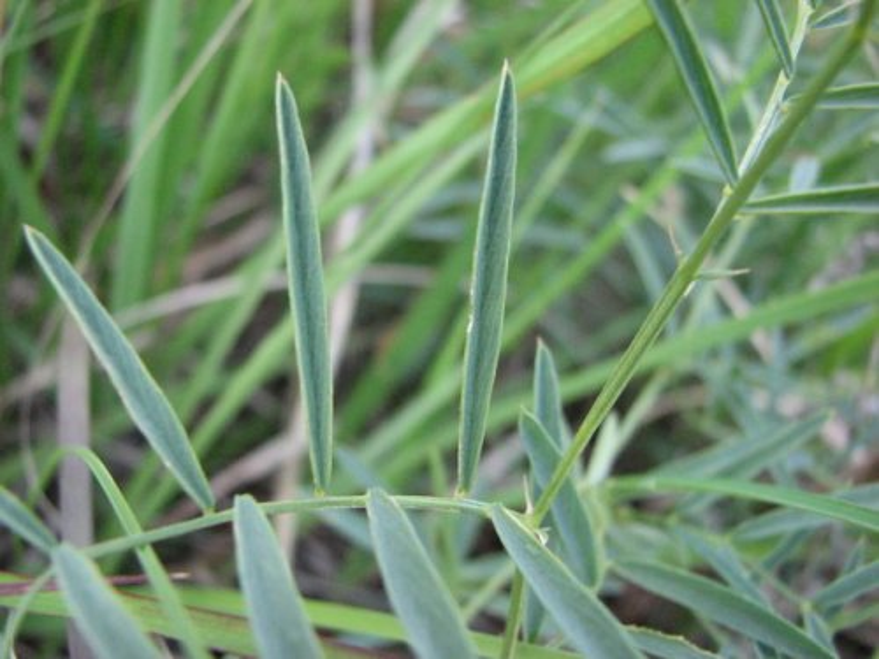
A ruler laid along the bluish-green leaflet near (489, 285) would read about 2.5 cm.
